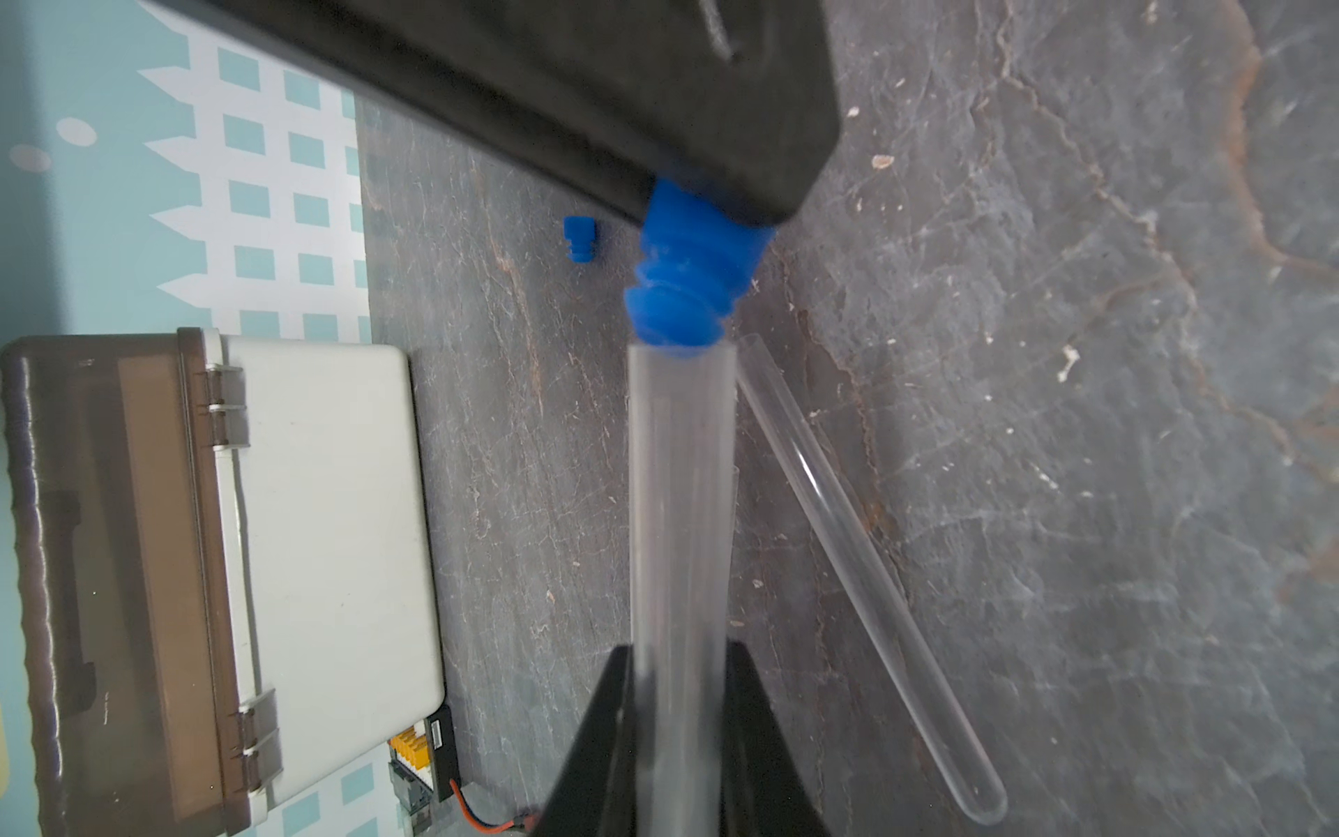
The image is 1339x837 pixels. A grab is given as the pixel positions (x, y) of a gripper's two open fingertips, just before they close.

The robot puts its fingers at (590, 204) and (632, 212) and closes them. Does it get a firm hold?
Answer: No

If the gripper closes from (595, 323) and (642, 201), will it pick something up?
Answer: No

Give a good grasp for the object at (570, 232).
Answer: [[583, 181], [584, 304]]

